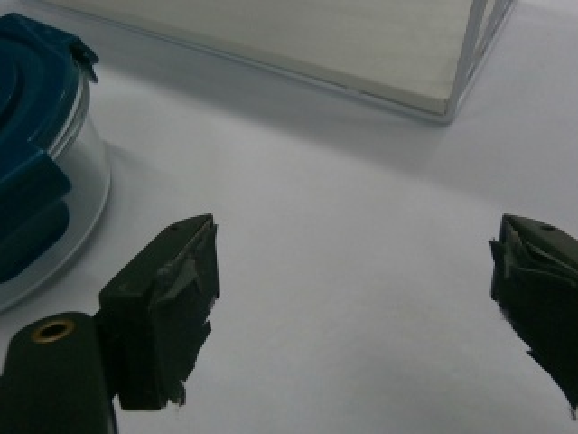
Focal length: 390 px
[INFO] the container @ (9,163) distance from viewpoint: 134 mm
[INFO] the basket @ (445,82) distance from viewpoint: 212 mm
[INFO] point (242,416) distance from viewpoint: 145 mm
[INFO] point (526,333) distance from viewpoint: 80 mm
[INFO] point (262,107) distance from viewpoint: 243 mm
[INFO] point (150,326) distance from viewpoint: 69 mm
